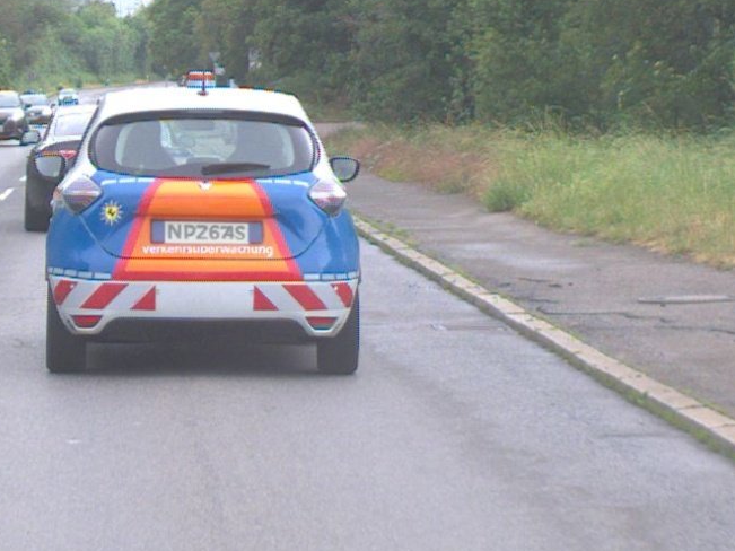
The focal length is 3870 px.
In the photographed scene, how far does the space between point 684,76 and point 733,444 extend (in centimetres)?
4157

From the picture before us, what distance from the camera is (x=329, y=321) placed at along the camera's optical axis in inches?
780

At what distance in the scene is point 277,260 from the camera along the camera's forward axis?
1979 cm

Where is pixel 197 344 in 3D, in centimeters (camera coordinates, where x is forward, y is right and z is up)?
(1984, -88, -36)

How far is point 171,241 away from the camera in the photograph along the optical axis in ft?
65.2

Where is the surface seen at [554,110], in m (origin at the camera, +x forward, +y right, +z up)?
(55.52, 2.67, 2.35)

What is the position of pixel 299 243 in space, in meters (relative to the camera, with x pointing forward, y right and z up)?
(19.93, -0.35, 0.17)

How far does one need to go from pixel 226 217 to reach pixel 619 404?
2345 millimetres

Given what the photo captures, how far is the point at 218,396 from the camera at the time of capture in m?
19.3

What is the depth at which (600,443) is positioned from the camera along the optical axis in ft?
55.8

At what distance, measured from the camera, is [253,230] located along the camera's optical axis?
1989cm

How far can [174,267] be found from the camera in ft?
64.8

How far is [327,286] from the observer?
65.0 feet

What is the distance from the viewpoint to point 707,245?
32.8 m
